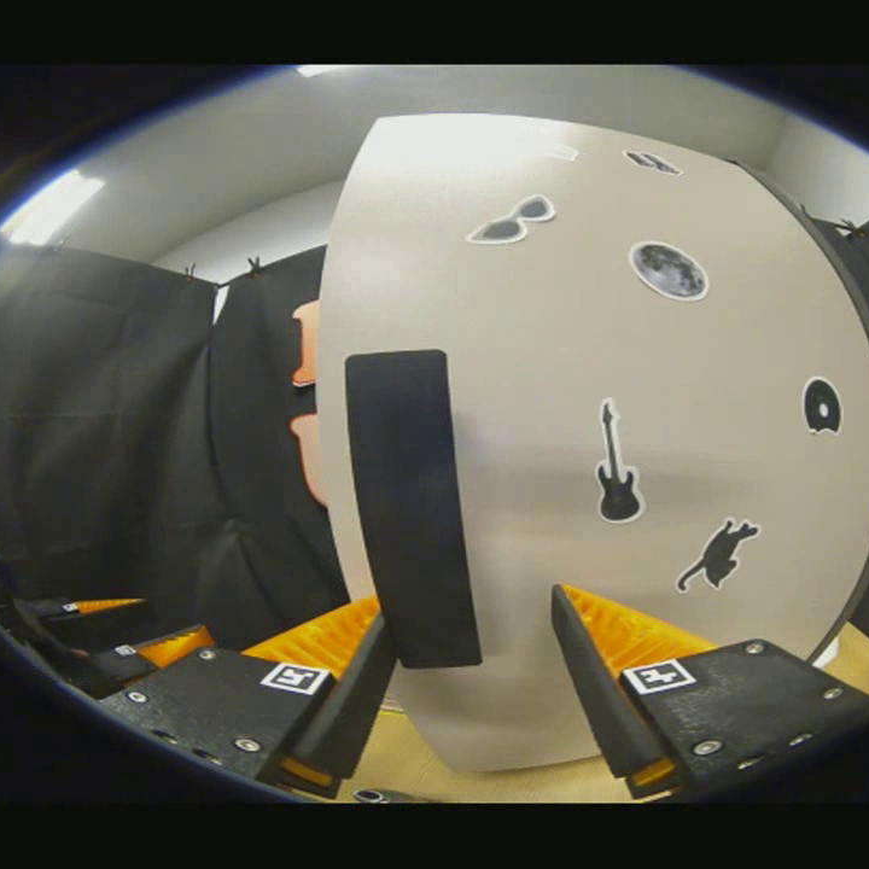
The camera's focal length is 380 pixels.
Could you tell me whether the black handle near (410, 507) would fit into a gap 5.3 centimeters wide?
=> Yes
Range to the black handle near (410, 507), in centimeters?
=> 11.6
